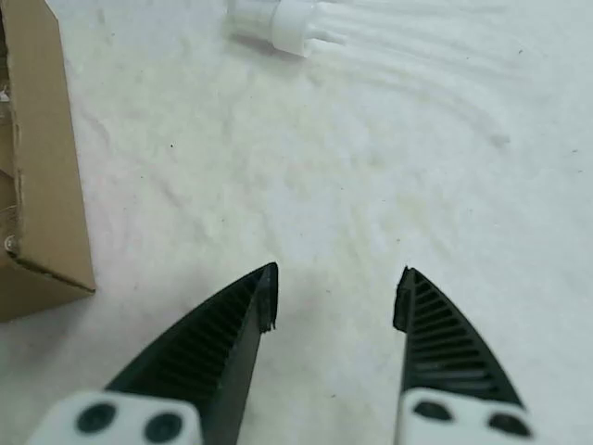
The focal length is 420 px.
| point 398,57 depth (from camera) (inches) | 8.5 |
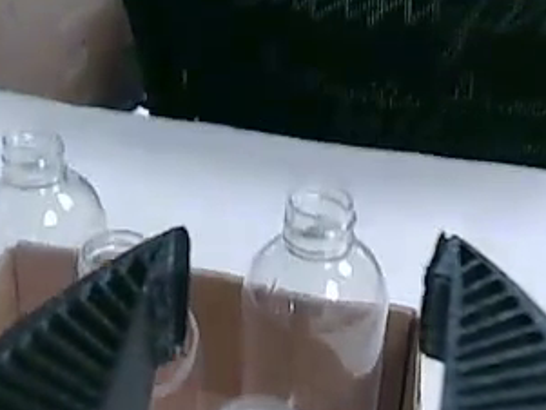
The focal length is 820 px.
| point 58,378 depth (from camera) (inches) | 3.9 |
